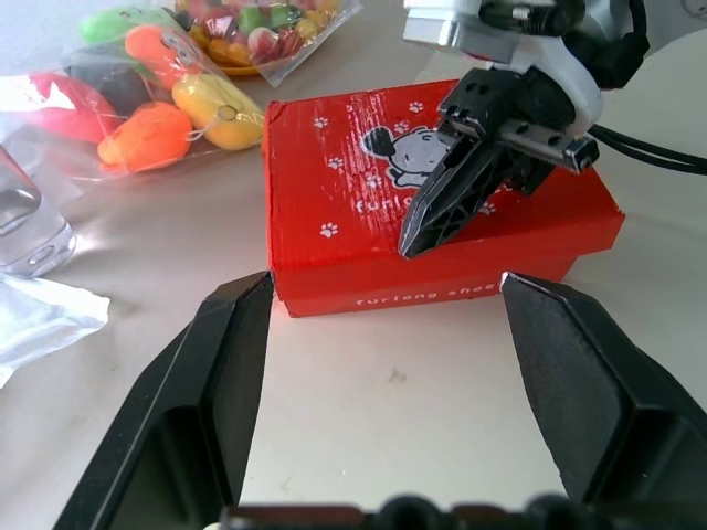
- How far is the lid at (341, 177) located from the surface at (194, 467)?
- About 215 millimeters.
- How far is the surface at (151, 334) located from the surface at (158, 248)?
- About 71 millimeters.
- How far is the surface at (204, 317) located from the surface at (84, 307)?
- About 260 millimeters.
